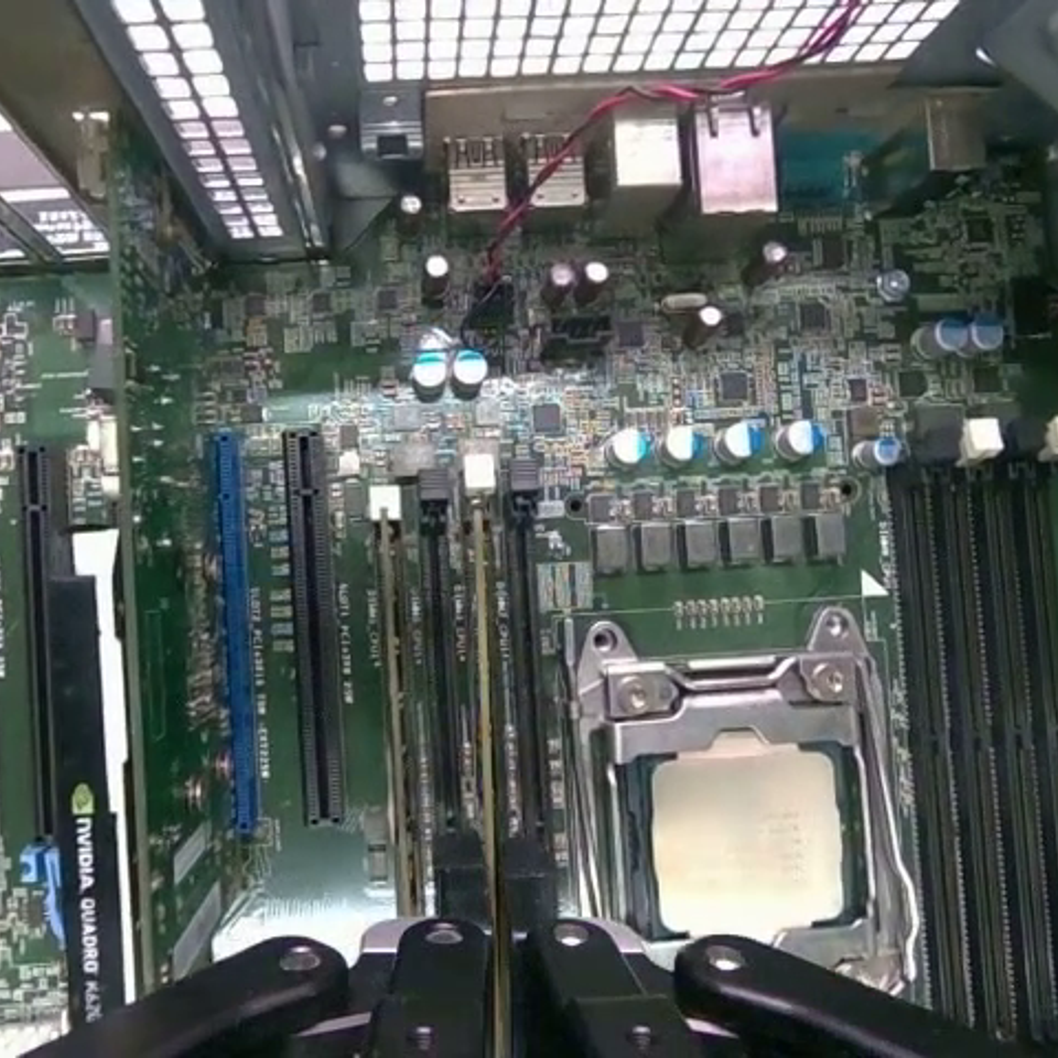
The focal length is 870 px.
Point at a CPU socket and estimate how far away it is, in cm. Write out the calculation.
Pixel: (746, 838)
Opposite edges: (572, 816), (891, 798)
Apparent size = sqrt((891 - 572)^2 + (816 - 798)^2) = 320 px
Physical size: about 7.7 cm
Depth = focal length * physical size / apparent size = 870 * 7.7 / 320 = 20.9 cm
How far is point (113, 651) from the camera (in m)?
0.136
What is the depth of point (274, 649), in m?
0.206
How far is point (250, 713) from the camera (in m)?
0.204
